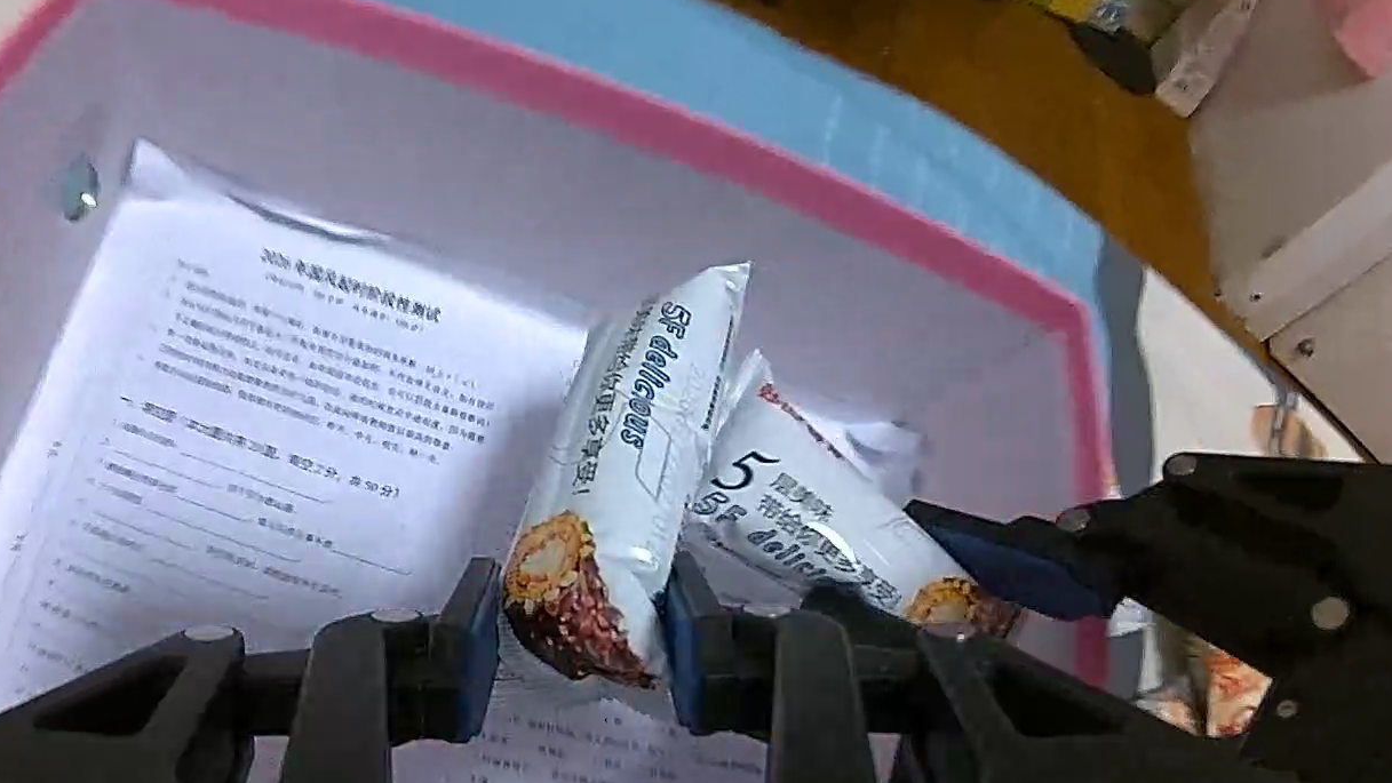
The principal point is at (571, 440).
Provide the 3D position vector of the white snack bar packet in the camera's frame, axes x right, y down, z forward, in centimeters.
(1.0, 1.4, 15.3)

